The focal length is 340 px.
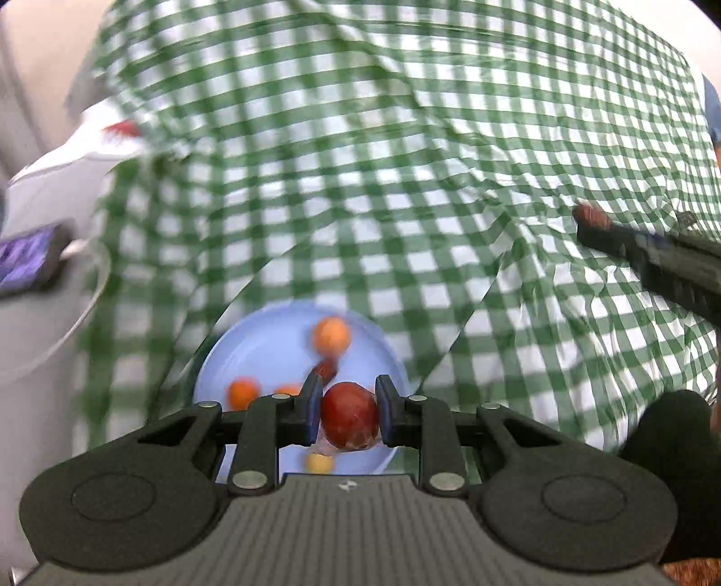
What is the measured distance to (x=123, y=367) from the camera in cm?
23.3

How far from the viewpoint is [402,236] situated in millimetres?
439

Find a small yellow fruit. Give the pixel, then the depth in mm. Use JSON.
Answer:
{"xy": [318, 463], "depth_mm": 257}

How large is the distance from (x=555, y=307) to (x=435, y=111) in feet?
1.237

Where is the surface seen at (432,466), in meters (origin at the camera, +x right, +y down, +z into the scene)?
(0.018, 0.036, 0.064)

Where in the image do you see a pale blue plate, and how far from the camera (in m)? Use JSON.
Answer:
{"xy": [261, 347], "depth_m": 0.333}

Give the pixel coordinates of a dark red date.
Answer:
[325,370]

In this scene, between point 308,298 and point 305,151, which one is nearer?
point 308,298

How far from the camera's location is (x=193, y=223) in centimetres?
42.3

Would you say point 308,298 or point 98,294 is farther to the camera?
point 308,298

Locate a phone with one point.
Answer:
(27,259)

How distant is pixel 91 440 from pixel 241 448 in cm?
21.2

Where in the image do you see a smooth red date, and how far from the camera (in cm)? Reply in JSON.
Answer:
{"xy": [349, 414], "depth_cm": 11.9}

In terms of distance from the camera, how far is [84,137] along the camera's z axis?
0.305 metres

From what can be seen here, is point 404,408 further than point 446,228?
No

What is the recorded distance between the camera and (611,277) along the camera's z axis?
0.400 metres

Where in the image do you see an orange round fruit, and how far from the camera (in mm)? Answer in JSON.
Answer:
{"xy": [332, 336], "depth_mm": 317}

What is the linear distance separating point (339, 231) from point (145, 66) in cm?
44.3

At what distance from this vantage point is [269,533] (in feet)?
0.146

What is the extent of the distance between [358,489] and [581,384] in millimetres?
369

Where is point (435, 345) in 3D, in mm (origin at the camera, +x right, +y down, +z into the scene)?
(91, 48, 346)

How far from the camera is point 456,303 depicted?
0.381m

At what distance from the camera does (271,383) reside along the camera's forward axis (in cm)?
31.2
